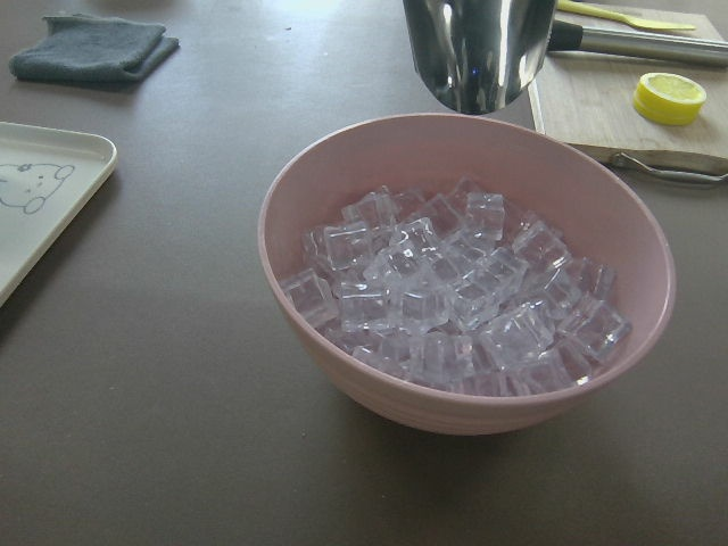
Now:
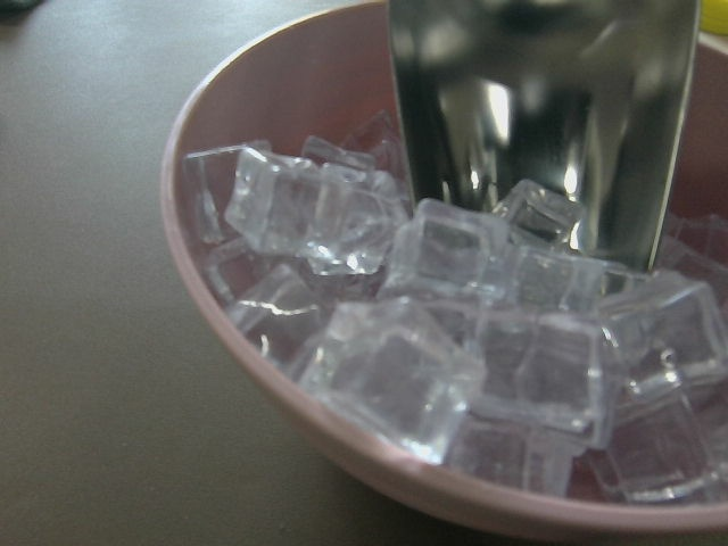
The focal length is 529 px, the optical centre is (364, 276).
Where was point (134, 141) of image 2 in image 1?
[217, 188]
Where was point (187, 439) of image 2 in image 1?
[249, 382]
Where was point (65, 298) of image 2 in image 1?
[174, 292]
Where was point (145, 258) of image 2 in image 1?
[224, 270]
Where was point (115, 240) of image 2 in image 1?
[205, 257]
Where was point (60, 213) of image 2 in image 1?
[169, 236]
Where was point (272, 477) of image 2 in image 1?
[299, 407]
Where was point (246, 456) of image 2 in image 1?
[284, 394]
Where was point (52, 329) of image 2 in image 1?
[166, 311]
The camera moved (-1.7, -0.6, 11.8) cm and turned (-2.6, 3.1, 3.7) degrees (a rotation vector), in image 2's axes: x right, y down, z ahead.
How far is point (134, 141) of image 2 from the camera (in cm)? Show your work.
In image 1: (217, 188)
Lens distortion: small
With the camera's turn undone = (217, 188) rotated by (2.6, -3.1, -3.7) degrees = (178, 172)
Parallax in x = 178 - 134 = 44 px
Pixels from centre = 178 - 364 = -186 px
Depth = (focal length * move right - pixels from centre * move ahead) / parallax = (529 * (-1.7) - (-186) * 11.8) / 44 = (-899.3 - (-2194.8)) / 44 = 1295.5 / 44 = 29.4 cm
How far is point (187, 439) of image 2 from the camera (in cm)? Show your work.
In image 1: (249, 382)
Lens distortion: small
With the camera's turn undone = (249, 382) rotated by (2.6, -3.1, -3.7) degrees = (226, 367)
Parallax in y = 367 - 439 = -72 px
Pixels from centre = 367 - 276 = 91 px
Depth = (focal length * move down - pixels from centre * move ahead) / parallax = (529 * (-0.6) - 91 * 11.8) / (-72) = (-317.4 - 1073.8) / (-72) = -1391.2 / (-72) = 19.3 cm
